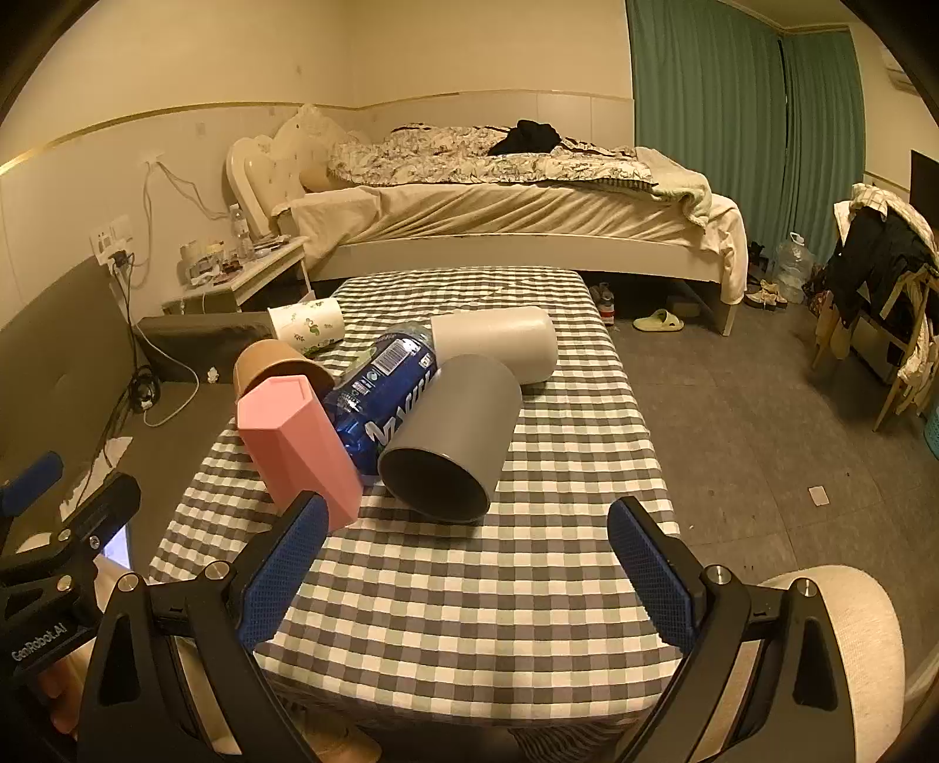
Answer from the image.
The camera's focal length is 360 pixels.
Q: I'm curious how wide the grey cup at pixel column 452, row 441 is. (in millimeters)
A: 65mm
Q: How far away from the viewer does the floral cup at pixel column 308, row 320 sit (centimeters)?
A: 36.3cm
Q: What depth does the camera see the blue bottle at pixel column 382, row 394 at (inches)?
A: 9.4in
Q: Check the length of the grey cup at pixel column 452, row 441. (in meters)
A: 0.115m
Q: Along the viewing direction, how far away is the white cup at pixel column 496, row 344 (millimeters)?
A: 285mm
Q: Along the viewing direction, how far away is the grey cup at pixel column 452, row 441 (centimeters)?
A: 19.3cm
